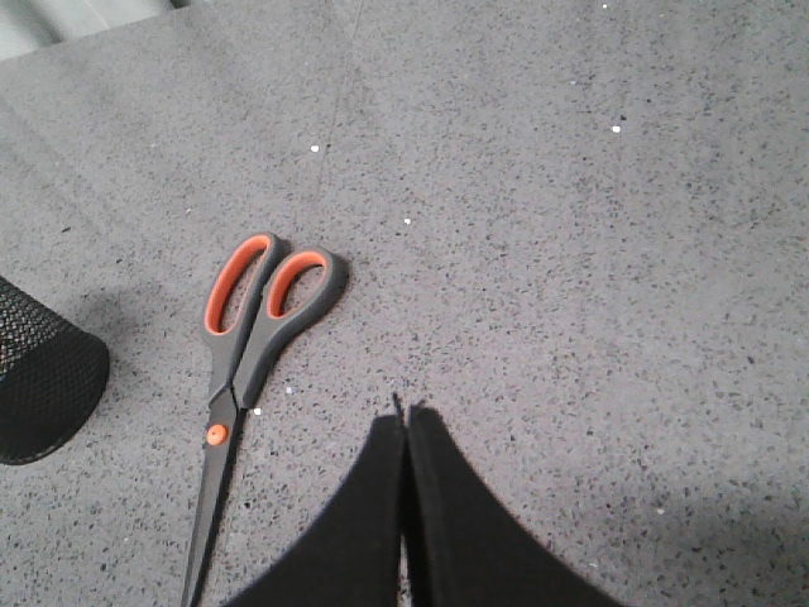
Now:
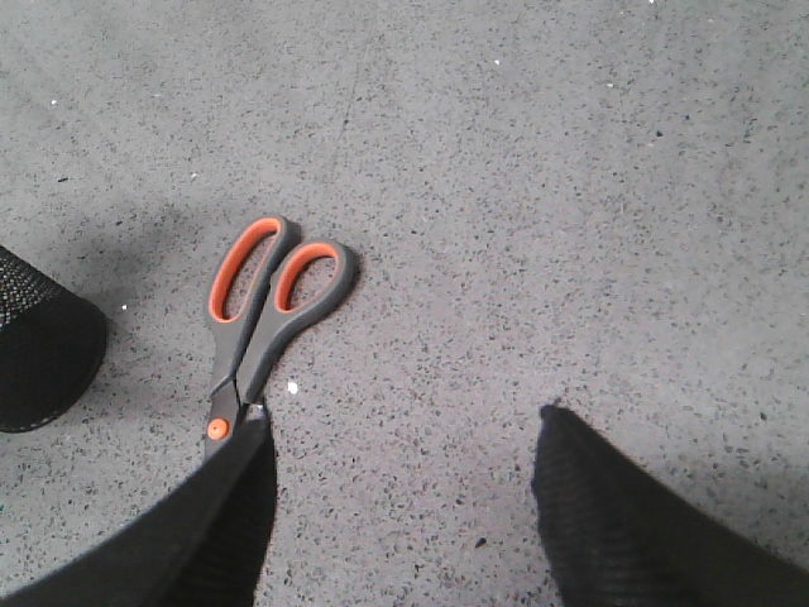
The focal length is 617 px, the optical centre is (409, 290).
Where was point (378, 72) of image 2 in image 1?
[356, 99]
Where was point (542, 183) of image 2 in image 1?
[517, 175]
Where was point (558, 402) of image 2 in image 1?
[547, 371]
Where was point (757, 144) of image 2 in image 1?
[717, 115]
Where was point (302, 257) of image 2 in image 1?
[292, 267]
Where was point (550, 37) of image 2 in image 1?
[514, 49]
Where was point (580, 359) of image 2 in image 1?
[566, 329]
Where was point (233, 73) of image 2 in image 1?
[222, 118]
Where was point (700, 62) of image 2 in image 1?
[656, 52]
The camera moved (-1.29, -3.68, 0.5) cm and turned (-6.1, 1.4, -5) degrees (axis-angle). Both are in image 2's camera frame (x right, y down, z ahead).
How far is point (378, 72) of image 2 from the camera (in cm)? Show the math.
In image 1: (356, 99)
Lens distortion: small
With the camera's turn undone = (356, 99) rotated by (6.1, -1.4, 5) degrees = (359, 19)
Parallax in y = 19 - 72 = -53 px
Pixels from centre = 19 - 290 = -271 px
Depth = (focal length * move down - pixels from centre * move ahead) / parallax = (617 * (-3.68) - (-271) * 0.5) / (-53) = (-2270.56 - (-135.5)) / (-53) = -2135.06 / (-53) = 40.3 cm
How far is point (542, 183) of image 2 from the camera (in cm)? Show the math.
In image 1: (517, 175)
Lens distortion: small
With the camera's turn undone = (517, 175) rotated by (6.1, -1.4, 5) degrees = (517, 116)
Parallax in y = 116 - 183 = -67 px
Pixels from centre = 116 - 290 = -174 px
Depth = (focal length * move down - pixels from centre * move ahead) / parallax = (617 * (-3.68) - (-174) * 0.5) / (-67) = (-2270.56 - (-87)) / (-67) = -2183.56 / (-67) = 32.6 cm
